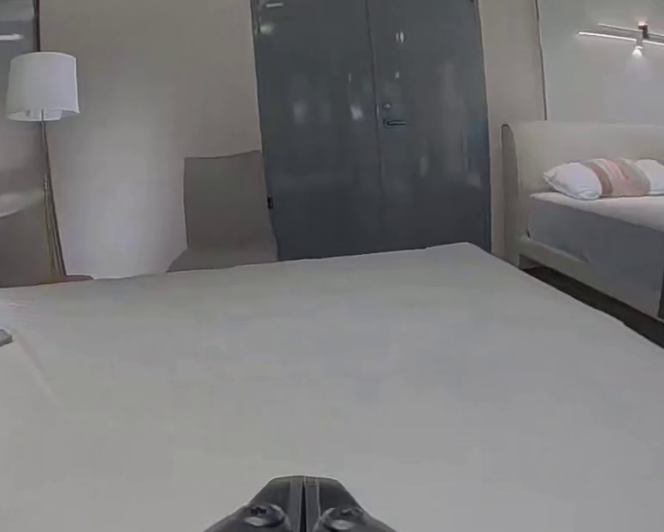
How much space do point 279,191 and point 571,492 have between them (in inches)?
104.47

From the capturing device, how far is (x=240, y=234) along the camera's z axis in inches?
83.10

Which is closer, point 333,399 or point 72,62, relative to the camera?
point 333,399

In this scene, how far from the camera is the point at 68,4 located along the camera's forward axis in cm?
247.6

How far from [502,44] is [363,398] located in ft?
9.696

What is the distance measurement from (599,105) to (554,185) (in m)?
0.884

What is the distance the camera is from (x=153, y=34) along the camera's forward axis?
2.597 meters

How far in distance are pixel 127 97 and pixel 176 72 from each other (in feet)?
1.098

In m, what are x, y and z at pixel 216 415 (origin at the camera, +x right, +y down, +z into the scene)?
(-0.146, 0.190, 0.587)

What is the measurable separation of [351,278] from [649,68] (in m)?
3.275

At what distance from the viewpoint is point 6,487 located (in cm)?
42.3

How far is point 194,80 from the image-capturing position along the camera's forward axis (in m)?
2.692

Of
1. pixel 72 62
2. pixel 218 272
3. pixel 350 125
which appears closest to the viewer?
pixel 218 272

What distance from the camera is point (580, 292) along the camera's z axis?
7.731ft

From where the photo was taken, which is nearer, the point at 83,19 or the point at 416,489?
the point at 416,489

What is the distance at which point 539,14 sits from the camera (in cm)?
280.2

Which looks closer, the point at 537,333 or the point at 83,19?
the point at 537,333

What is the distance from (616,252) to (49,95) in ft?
8.824

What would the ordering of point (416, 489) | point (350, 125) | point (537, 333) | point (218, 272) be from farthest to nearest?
point (350, 125)
point (218, 272)
point (537, 333)
point (416, 489)

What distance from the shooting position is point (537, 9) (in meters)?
2.796

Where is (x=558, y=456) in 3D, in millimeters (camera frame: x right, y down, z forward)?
(239, 199, 452)

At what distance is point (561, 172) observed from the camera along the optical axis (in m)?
2.649

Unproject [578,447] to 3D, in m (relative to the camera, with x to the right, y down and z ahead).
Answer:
(0.266, 0.194, 0.458)
